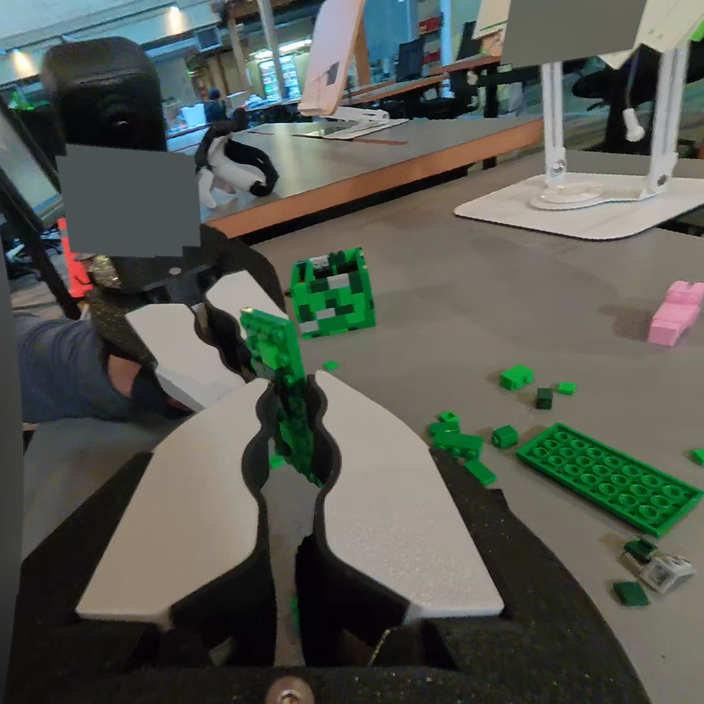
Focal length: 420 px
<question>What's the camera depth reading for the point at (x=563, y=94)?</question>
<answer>4279 millimetres</answer>
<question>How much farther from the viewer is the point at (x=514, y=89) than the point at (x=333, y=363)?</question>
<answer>2503 millimetres</answer>
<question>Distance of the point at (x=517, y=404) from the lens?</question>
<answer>263 millimetres</answer>
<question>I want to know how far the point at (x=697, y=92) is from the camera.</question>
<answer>3569 millimetres</answer>
